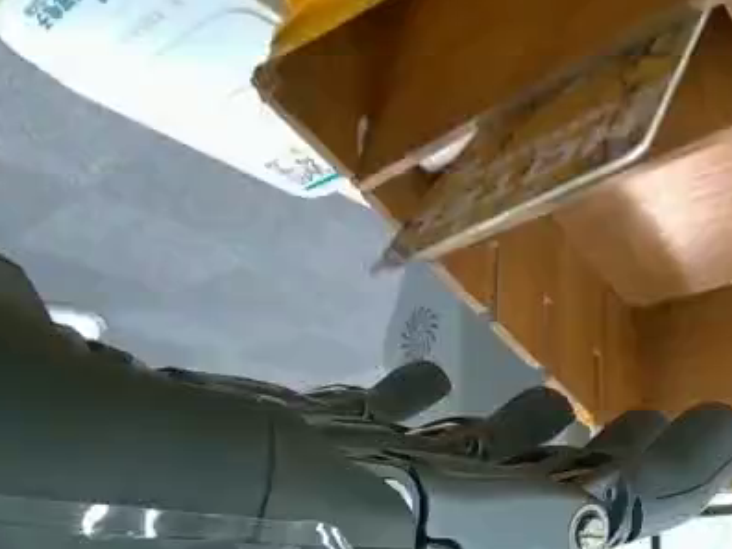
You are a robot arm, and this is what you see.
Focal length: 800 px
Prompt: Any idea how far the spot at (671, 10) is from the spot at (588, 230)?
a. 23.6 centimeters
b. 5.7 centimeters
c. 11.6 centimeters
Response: c. 11.6 centimeters

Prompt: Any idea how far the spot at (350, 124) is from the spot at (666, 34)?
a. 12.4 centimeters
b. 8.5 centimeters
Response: b. 8.5 centimeters

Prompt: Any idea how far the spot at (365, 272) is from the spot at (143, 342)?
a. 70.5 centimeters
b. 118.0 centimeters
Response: b. 118.0 centimeters

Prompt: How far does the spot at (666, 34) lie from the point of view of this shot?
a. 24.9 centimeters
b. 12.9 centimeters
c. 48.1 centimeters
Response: b. 12.9 centimeters

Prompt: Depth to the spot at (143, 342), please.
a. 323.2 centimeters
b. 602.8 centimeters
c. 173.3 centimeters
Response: a. 323.2 centimeters

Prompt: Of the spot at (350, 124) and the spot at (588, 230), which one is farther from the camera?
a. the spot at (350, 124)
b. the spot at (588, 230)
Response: b. the spot at (588, 230)

